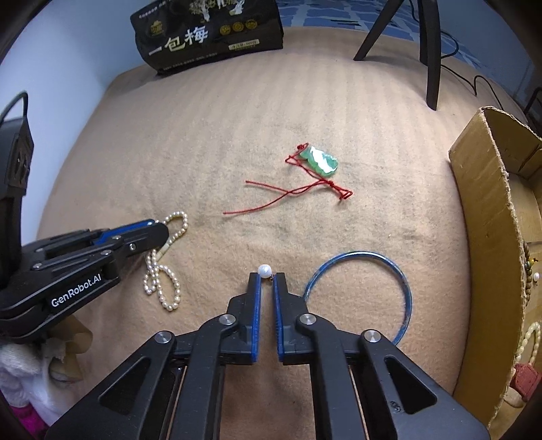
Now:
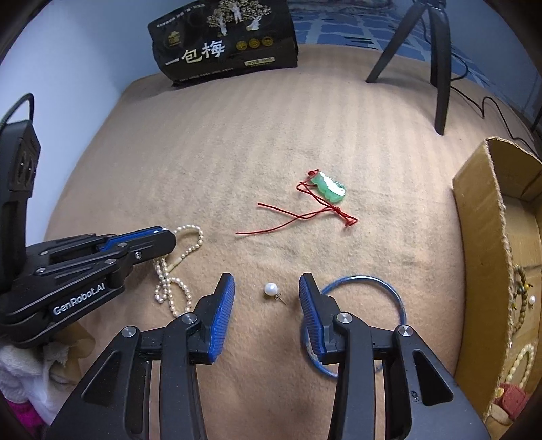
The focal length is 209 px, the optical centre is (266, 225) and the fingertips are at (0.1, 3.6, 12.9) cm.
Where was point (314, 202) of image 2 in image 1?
[305, 177]
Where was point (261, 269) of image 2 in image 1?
[251, 250]
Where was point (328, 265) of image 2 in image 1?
[323, 242]
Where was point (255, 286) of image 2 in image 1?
[246, 269]
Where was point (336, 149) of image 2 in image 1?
[325, 123]
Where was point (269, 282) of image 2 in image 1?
[261, 264]
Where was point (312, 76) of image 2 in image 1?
[299, 56]
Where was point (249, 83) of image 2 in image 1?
[234, 66]
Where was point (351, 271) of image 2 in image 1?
[348, 247]
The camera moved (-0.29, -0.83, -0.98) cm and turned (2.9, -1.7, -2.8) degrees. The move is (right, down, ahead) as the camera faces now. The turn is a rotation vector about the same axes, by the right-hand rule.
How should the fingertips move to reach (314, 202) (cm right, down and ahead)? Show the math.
Same point in image 1: (305, 177)
Lens distortion: too large to triangulate
Depth by eye: about 15.4 cm
Right of the camera = (x - centre x) * depth / focal length = (314 - 266) * 15.4 / 209 = 3.5 cm
Down from the camera = (y - centre y) * depth / focal length = (202 - 225) * 15.4 / 209 = -1.7 cm
From the fingertips = (right, down, depth) - fingertips = (3.5, -1.7, 15.4) - (0.1, 3.6, 12.9) = (3.4, -5.3, 2.5) cm
Would closing now pinch that exact spot? no
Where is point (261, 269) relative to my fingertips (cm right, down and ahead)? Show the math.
Same point in image 1: (251, 250)
Lens distortion: small
Corrected for the turn = (251, 250) rotated by (-2.9, 1.7, 2.8) degrees = (256, 260)
Parallax in y = 260 - 269 = -9 px, too small to triangulate
Depth by eye: about 14.3 cm
Right of the camera = (x - centre x) * depth / focal length = (261 - 266) * 14.3 / 209 = -0.3 cm
Down from the camera = (y - centre y) * depth / focal length = (269 - 225) * 14.3 / 209 = 3.0 cm
From the fingertips = (right, down, depth) - fingertips = (-0.3, 3.0, 14.3) - (0.1, 3.6, 12.9) = (-0.4, -0.6, 1.4) cm
Would closing now pinch that exact spot? maybe
